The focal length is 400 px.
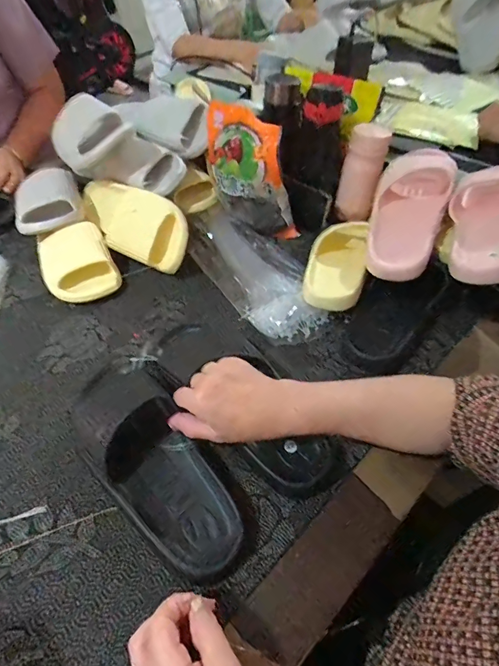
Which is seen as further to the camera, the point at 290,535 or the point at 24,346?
the point at 24,346

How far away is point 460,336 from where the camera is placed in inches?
22.88

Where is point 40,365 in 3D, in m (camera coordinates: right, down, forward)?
(-0.278, 0.044, 0.533)

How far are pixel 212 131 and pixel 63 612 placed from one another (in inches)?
26.52

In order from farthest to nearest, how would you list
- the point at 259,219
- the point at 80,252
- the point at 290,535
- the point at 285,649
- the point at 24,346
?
the point at 259,219
the point at 80,252
the point at 24,346
the point at 290,535
the point at 285,649

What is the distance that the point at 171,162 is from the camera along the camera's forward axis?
2.343 ft

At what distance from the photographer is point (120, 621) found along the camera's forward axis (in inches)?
13.63

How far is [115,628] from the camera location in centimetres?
34.3

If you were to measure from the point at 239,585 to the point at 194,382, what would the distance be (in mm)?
195

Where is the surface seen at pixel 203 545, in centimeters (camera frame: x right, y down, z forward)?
(-4.2, 19.6, 36.5)

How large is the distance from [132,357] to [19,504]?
0.652ft

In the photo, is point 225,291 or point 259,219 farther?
point 259,219

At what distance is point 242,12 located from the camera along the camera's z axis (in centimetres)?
125.4

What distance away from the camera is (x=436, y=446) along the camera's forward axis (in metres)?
0.40

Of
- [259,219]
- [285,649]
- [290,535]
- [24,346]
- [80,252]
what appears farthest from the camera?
[259,219]

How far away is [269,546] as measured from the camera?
15.09 inches

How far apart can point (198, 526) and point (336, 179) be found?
61.1cm

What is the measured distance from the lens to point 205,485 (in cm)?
40.2

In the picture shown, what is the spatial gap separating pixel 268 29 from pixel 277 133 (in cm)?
108.1

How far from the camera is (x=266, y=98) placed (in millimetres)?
695

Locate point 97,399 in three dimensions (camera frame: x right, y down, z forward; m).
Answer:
(-0.184, 0.081, 0.482)

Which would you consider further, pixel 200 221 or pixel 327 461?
pixel 200 221

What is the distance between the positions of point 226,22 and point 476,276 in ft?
3.82
